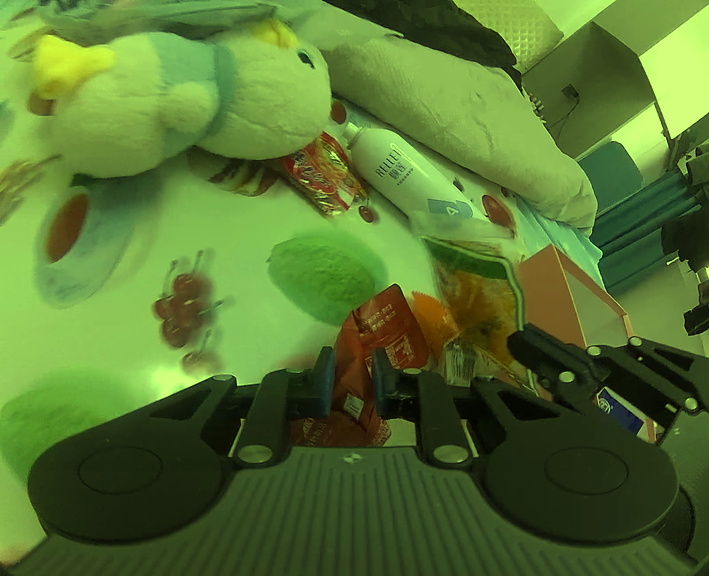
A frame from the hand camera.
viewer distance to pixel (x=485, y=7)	118cm
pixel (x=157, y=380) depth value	16cm
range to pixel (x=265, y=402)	8cm
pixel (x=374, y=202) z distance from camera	33cm
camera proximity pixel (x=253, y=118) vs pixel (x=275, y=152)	pixel (x=253, y=118)
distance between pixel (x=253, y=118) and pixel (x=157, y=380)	17cm
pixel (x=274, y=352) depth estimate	21cm
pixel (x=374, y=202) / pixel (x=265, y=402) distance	28cm
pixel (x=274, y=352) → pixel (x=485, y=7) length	189cm
